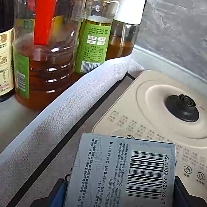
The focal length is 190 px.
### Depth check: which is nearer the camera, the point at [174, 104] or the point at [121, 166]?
point at [121, 166]

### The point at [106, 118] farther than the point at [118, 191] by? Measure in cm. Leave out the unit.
11.7

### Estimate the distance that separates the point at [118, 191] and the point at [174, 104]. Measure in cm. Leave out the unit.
19.1

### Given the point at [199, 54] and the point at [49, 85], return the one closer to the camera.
point at [49, 85]

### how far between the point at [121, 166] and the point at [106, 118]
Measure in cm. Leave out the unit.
11.0

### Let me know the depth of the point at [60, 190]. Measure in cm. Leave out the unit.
9.9

